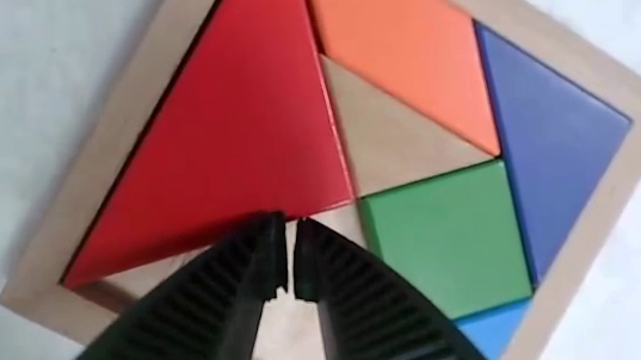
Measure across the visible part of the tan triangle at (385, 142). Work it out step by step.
Real span ≈ 2.3 cm
Endpoints: (357, 191), (407, 107)
Apparent span = sqrt((407 - 357)^2 + (191 - 107)^2) = 98 px
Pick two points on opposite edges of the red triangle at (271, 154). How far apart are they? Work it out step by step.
Real span ≈ 4.8 cm
Endpoints: (168, 96), (351, 200)
Apparent span = sqrt((351 - 168)^2 + (200 - 96)^2) = 210 px
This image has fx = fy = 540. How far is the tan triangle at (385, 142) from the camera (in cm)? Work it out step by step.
Distance = focal length * real span / apparent span = 540 * 2.3 / 98 = 12.7 cm
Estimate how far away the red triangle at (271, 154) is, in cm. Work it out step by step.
Distance = focal length * real span / apparent span = 540 * 4.8 / 210 = 12.3 cm
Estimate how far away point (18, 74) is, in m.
0.125
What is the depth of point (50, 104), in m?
0.126
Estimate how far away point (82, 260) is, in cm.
12.3
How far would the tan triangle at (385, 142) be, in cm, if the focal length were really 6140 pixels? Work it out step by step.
Distance = focal length * real span / apparent span = 6140 * 2.3 / 98 = 144.1 cm
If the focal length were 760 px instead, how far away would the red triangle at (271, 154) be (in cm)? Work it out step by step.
Distance = focal length * real span / apparent span = 760 * 4.8 / 210 = 17.4 cm
